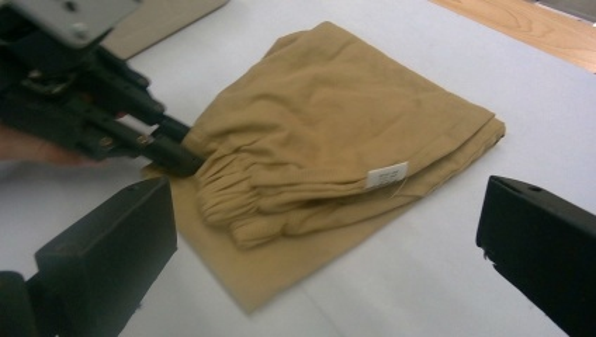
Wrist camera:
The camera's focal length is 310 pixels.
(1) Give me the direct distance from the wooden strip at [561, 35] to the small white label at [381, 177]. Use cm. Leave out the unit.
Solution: 29.6
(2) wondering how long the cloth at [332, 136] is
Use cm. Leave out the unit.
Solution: 22.5
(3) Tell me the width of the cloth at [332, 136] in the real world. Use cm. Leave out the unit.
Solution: 15.8
